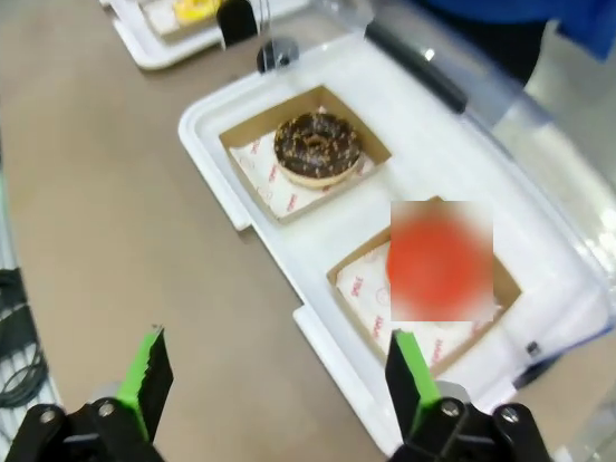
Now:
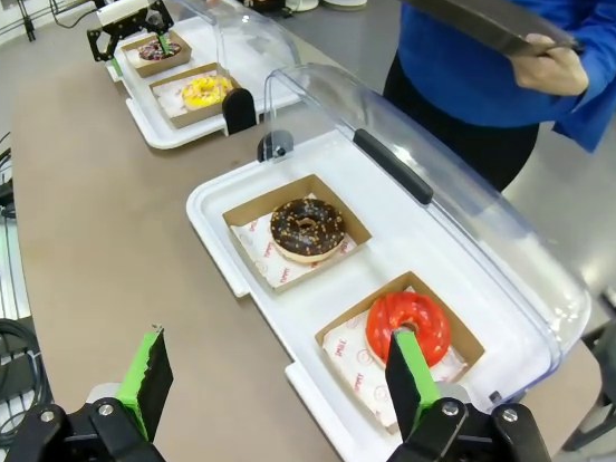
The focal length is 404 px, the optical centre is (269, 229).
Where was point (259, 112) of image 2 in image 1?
[259, 21]
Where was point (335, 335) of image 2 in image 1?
[350, 271]
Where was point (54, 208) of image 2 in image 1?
[39, 146]
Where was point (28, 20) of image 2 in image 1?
out of view
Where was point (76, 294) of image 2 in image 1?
[64, 237]
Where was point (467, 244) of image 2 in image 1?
[510, 167]
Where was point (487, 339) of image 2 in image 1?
[524, 278]
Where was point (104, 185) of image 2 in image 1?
[91, 115]
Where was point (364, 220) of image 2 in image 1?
[382, 136]
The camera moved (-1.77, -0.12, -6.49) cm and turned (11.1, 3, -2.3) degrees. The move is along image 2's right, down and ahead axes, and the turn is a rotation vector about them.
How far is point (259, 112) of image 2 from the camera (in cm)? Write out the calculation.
Match in image 1: (259, 21)
Lens distortion: too large to triangulate
Depth ≈ 66.0 cm
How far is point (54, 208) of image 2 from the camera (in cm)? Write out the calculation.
Match in image 1: (39, 146)
Lens distortion: too large to triangulate
Depth ≈ 57.5 cm
